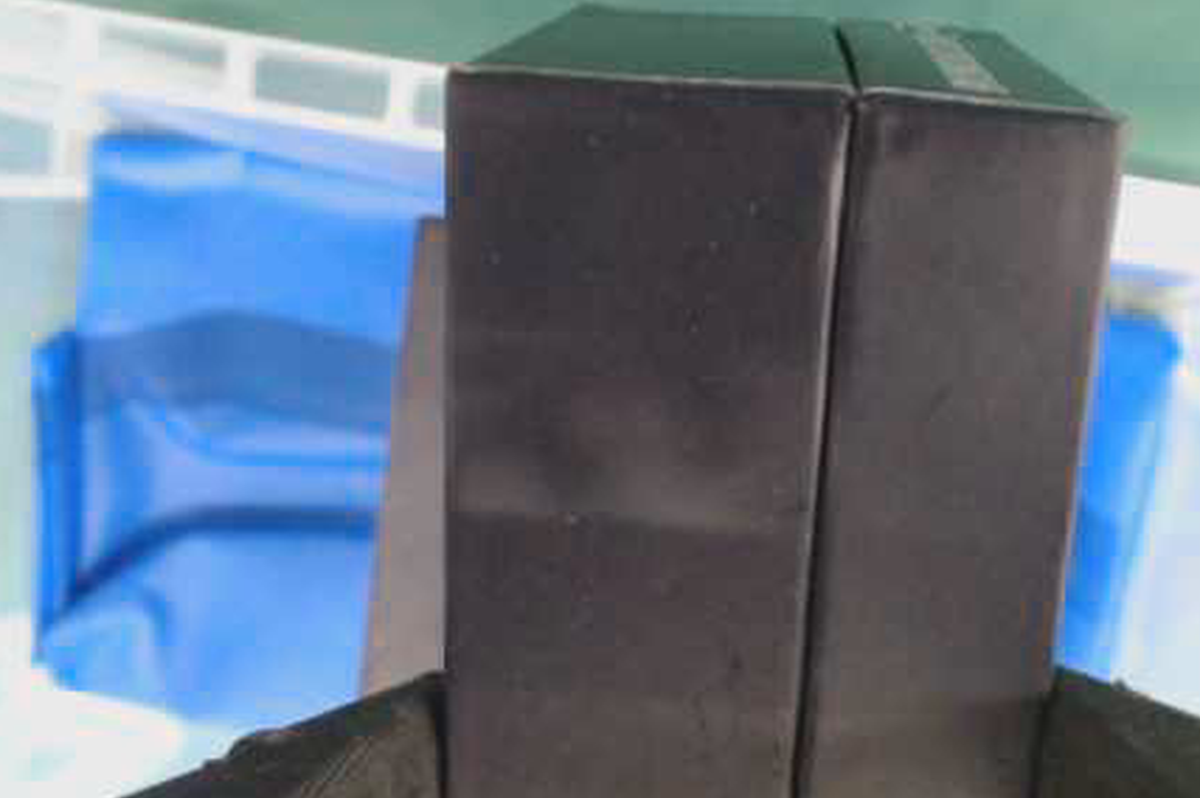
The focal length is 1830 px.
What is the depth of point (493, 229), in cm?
12.6
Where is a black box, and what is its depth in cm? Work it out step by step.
Location: (985, 164)
Endpoints: (810, 637), (1048, 653)
Size in the image = sqrt((1048 - 810)^2 + (653 - 637)^2) = 239 px
True size ≈ 1.8 cm
Depth = focal length * true size / size in the image = 1830 * 1.8 / 239 = 13.8 cm
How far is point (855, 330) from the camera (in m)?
0.130
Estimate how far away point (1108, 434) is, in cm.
43.4
